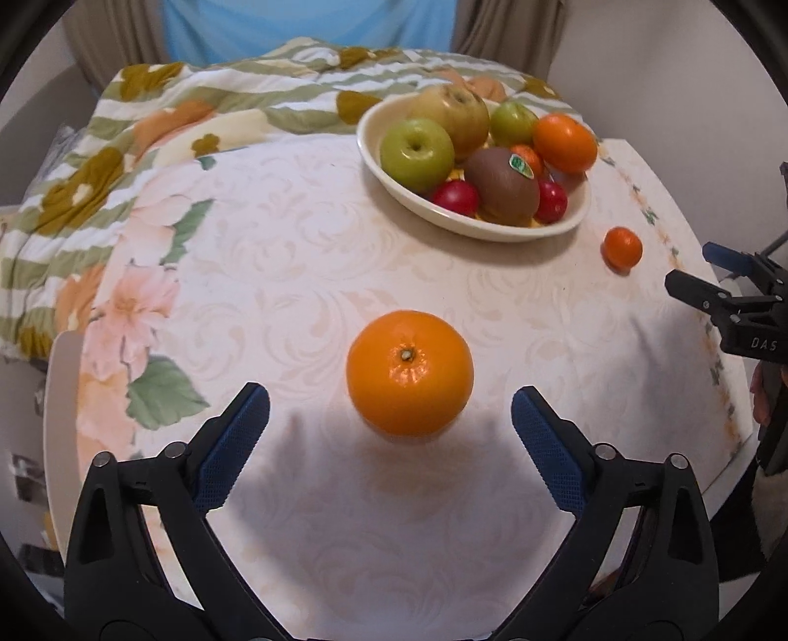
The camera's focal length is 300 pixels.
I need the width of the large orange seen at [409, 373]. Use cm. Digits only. 5.6
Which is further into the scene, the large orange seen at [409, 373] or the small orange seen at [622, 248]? small orange
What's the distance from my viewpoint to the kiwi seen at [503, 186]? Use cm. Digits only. 18.2
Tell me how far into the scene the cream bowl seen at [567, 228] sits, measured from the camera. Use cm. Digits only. 17.6
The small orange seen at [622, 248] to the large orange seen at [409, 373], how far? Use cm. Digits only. 20.7
